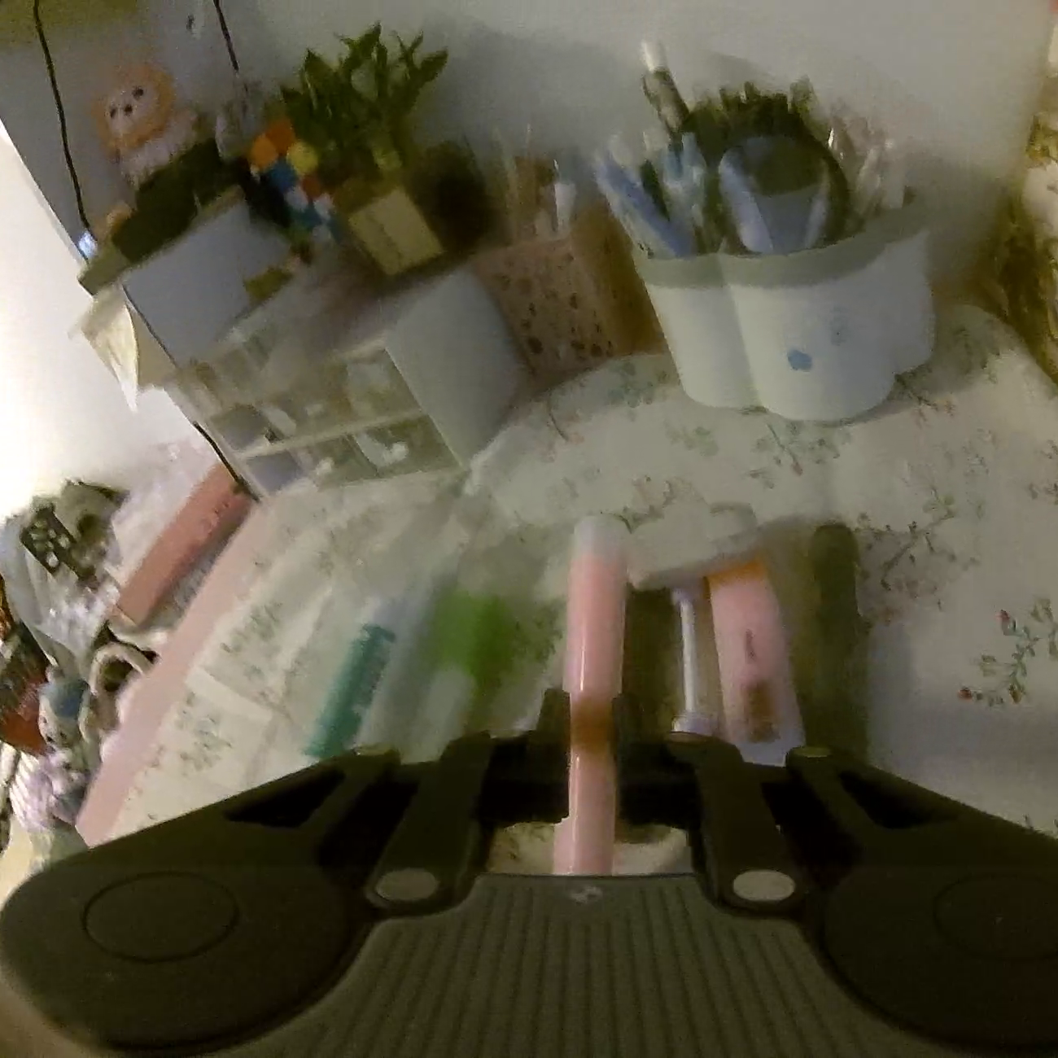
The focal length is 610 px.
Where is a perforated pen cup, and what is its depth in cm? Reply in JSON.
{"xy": [812, 336], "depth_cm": 23.2}
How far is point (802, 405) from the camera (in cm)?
26.2
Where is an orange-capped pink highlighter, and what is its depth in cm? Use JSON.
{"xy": [762, 714], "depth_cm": 17.9}
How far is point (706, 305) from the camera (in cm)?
25.3
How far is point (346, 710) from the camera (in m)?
0.226
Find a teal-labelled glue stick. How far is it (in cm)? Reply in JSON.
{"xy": [351, 696], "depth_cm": 23.0}
